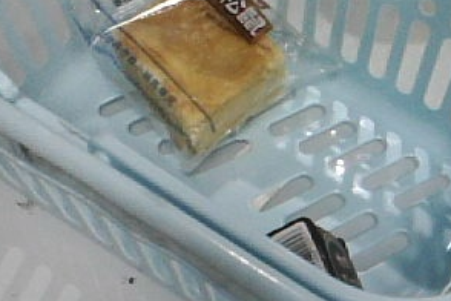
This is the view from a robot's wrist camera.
The bread measures 6 cm across.
The estimated depth of the bread from the camera is 41 cm.
